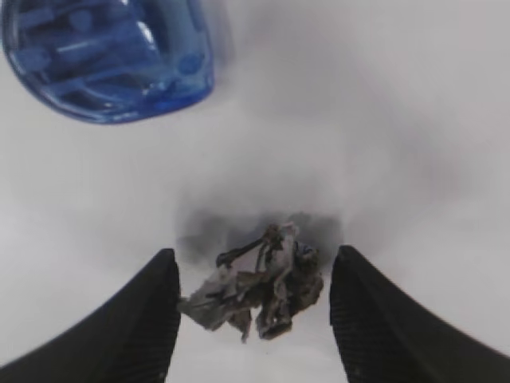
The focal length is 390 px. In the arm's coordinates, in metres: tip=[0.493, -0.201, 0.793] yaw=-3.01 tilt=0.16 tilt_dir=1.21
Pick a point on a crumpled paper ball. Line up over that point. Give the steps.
Crumpled paper ball: at (255, 295)
Where the gripper would land: (253, 258)
Offset right in the picture ≈ 0.002 m
Offset up in the picture ≈ 0.001 m
Picture right, in the arm's axes = (cos(yaw), sin(yaw)) = (cos(-3.01), sin(-3.01)) = (-0.991, -0.131)
Picture up, in the arm's axes = (-sin(yaw), cos(yaw)) = (0.131, -0.991)
Move = offset right · picture right + offset up · picture up = 0.002 · (-0.991, -0.131) + 0.001 · (0.131, -0.991) = (-0.002, -0.001) m
Target = tip + move = (0.493, -0.201) + (-0.002, -0.001) = (0.491, -0.202) m
Length of the move = √((-0.002)² + (-0.001)²) = 0.002 m
Lined up already (within 0.02 m)? 0.002 < 0.02, so yes
